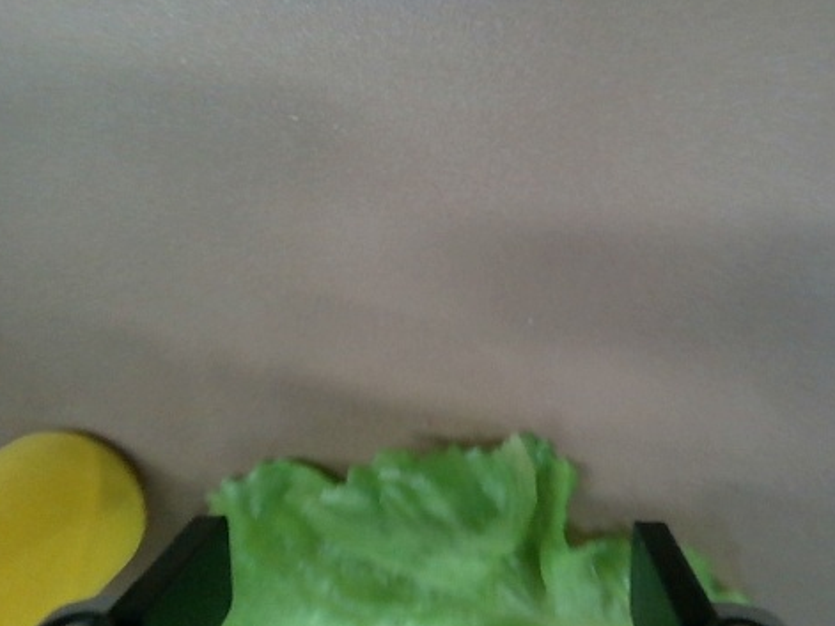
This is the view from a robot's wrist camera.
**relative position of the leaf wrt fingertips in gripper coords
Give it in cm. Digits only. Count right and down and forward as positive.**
-0.6, +2.2, +1.7

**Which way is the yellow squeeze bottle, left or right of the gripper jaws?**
left

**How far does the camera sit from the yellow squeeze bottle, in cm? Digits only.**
15.7

